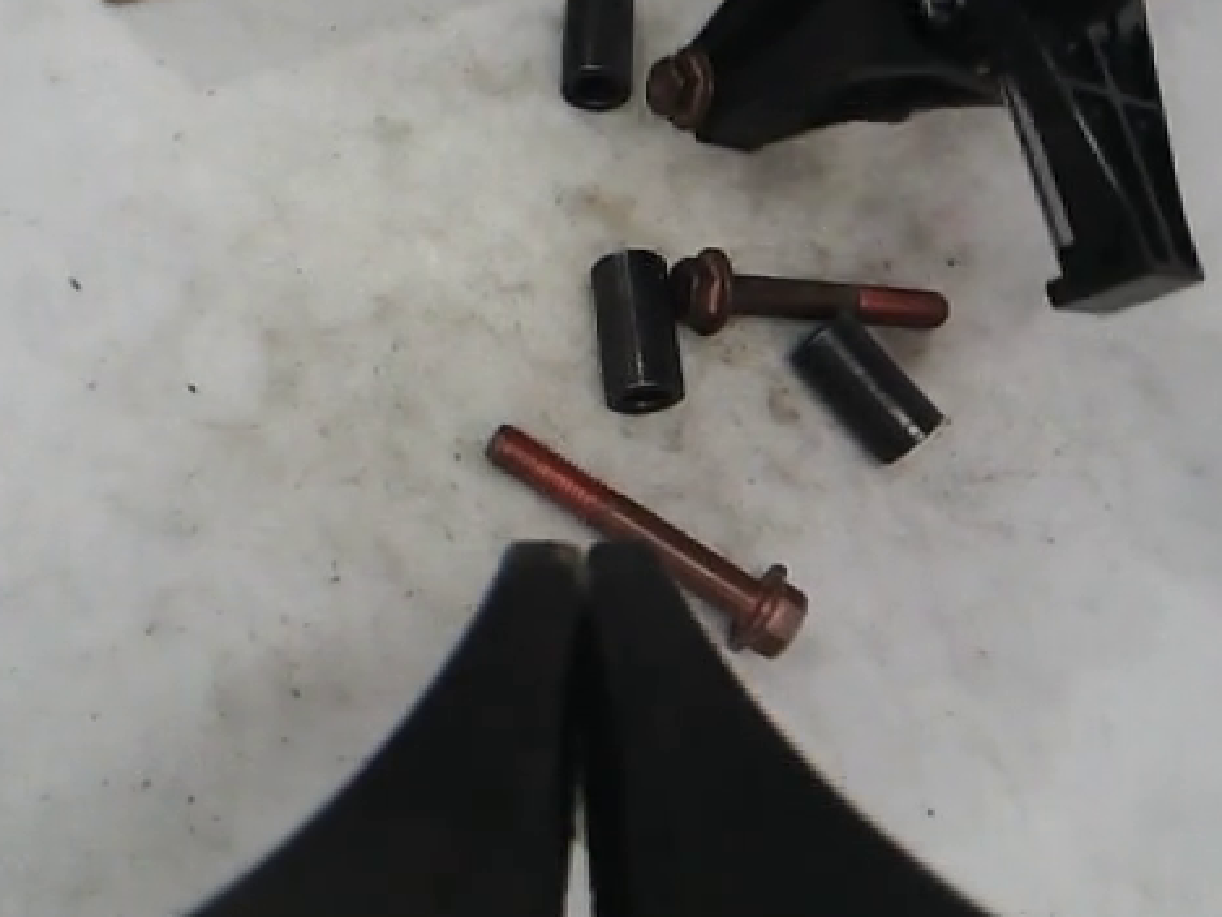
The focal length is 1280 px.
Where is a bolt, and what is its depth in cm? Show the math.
Position in the image: (767, 610)
Opposite edges: (543, 443), (794, 634)
Apparent span = √((794 − 543)² + (634 − 443)²) = 315 px
Physical span ≈ 6.4 cm
Distance from the camera = focal length × physical span ÷ apparent span = 1280 × 6.4 ÷ 315 = 26.0 cm
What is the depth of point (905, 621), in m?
0.28
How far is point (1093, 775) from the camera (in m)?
0.28
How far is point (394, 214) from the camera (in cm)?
29.2
